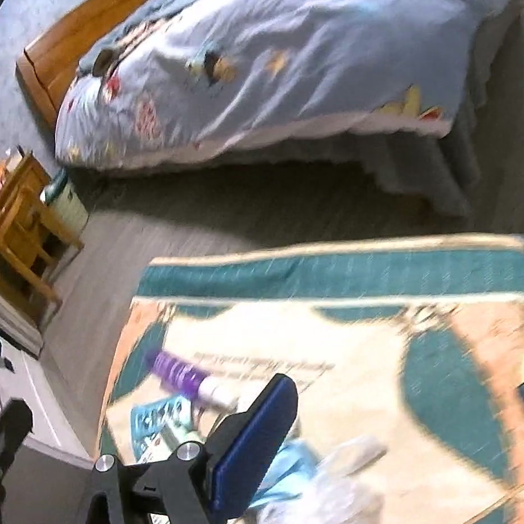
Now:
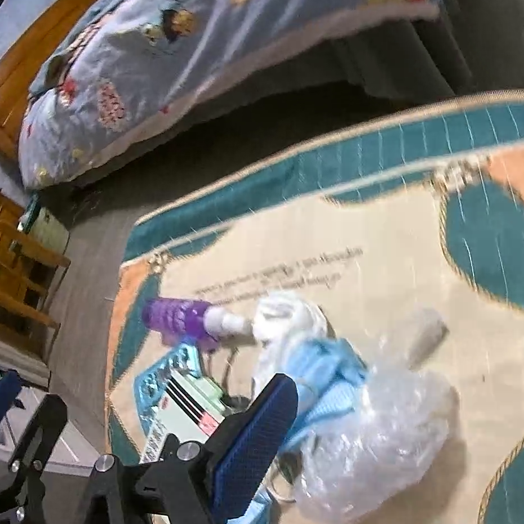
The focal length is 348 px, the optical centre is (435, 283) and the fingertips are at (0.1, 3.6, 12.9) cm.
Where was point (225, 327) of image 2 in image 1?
[215, 398]
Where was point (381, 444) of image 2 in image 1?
out of view
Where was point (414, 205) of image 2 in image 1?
[384, 336]
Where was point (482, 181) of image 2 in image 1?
[444, 327]
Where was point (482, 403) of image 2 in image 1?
[400, 510]
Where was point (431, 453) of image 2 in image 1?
out of view
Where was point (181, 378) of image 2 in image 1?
[174, 428]
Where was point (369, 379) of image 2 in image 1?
[316, 478]
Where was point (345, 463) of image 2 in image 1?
out of view
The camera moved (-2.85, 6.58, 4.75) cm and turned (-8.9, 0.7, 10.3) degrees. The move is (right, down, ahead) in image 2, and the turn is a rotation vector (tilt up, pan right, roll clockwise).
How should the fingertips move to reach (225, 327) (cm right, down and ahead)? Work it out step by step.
Same point in image 1: (215, 398)
Lens distortion: too large to triangulate
Estimated depth ≈ 22.4 cm
Right of the camera ≈ -15.7 cm
Down from the camera ≈ 3.3 cm
From the fingertips = (right, down, depth) - fingertips = (-15.7, 3.3, 22.4) - (0.1, 3.6, 12.9) = (-15.8, -0.3, 9.5) cm
Between the fingers? no
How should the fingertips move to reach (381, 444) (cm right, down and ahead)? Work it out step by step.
Same point in image 1: out of view, so can't triangulate
Estimated depth ≈ 14.8 cm
Right of the camera ≈ -2.5 cm
Down from the camera ≈ 7.5 cm
From the fingertips = (right, down, depth) - fingertips = (-2.5, 7.5, 14.8) - (0.1, 3.6, 12.9) = (-2.6, 3.9, 1.9) cm
Between the fingers? no
